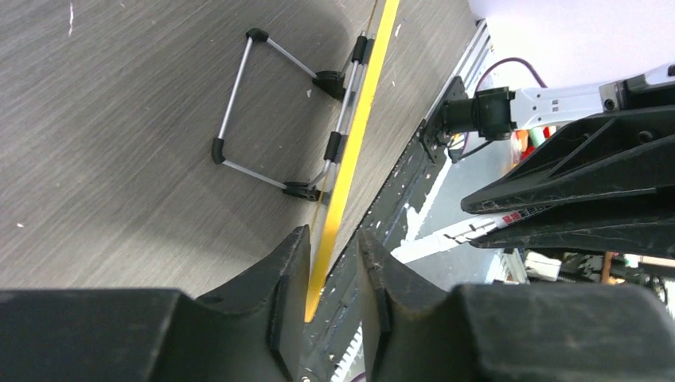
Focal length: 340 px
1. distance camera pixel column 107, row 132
around 0.282 m
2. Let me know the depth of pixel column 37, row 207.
around 0.252 m
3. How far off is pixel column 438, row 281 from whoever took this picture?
around 0.684 m
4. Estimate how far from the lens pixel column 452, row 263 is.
around 0.722 m
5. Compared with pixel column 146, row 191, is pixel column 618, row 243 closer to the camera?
yes
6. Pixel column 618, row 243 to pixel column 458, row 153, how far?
around 0.589 m
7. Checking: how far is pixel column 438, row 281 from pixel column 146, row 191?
around 0.561 m
